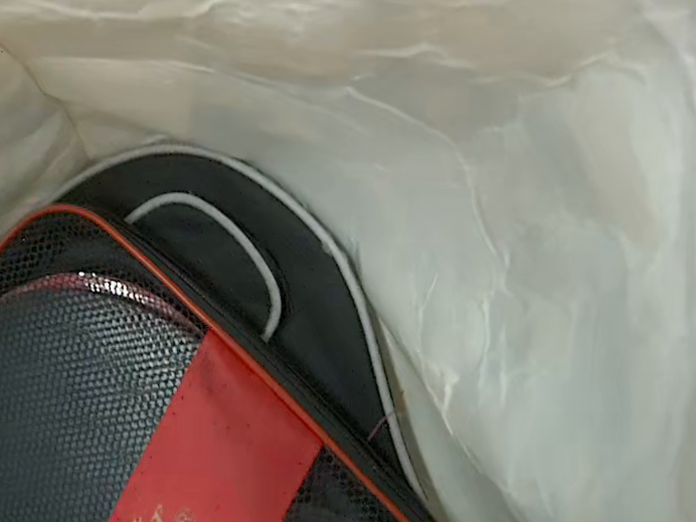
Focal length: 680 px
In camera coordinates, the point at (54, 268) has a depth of 27 cm.
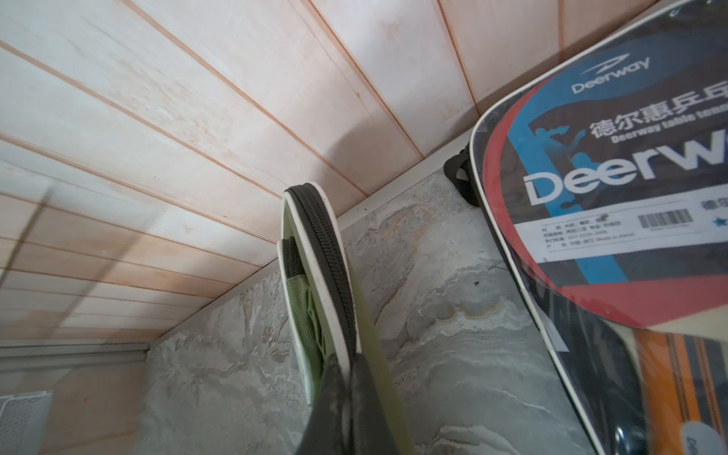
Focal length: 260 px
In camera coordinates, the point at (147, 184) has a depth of 25 cm.
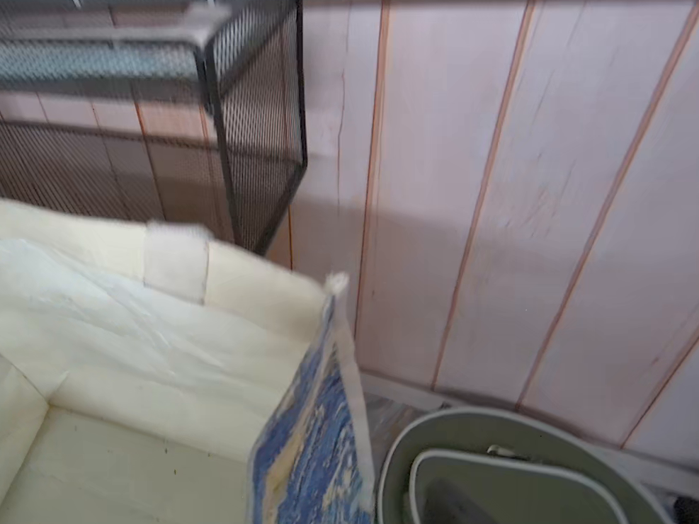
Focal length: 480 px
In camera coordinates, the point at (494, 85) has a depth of 34 cm.
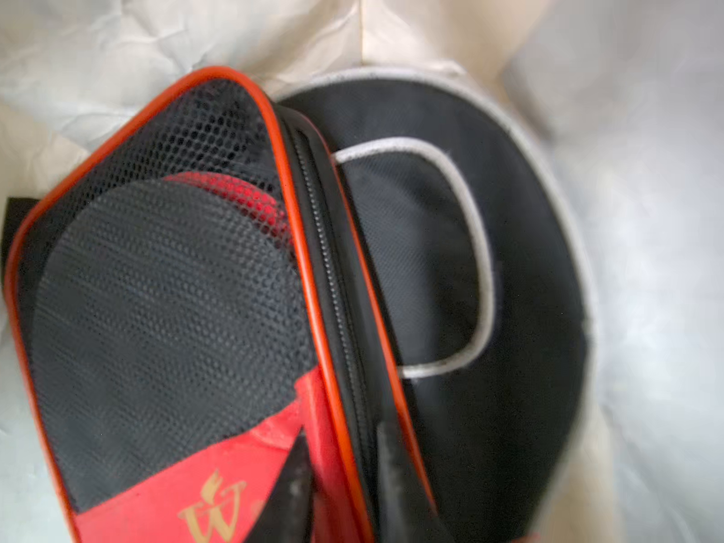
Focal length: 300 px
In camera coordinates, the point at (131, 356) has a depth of 12 cm.
